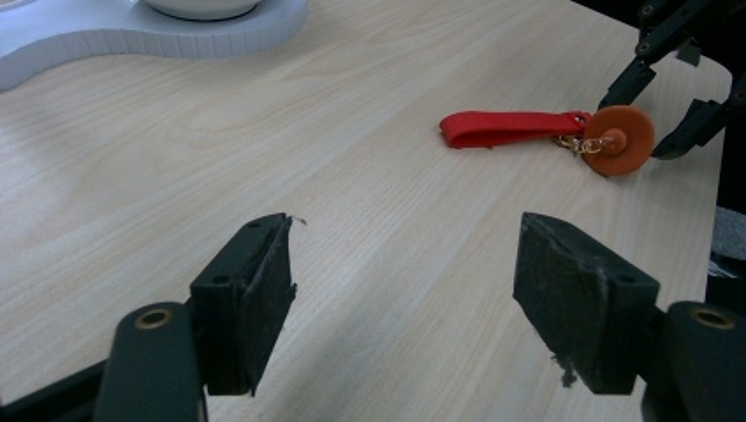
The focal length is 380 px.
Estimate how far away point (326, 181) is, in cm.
19.5
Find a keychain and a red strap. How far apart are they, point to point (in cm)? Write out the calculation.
Keychain: pixel (609, 136), depth ≈ 22.2 cm
Red strap: pixel (488, 129), depth ≈ 22.5 cm
Difference across the image ≈ 7.1 cm
Depth difference = 22.5 - 22.2 = 0.3 cm
Distance = √(difference across the image² + depth difference²) = √(7.1² + 0.3²) = 7.1 cm
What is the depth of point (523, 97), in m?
0.281
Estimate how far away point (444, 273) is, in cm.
17.2
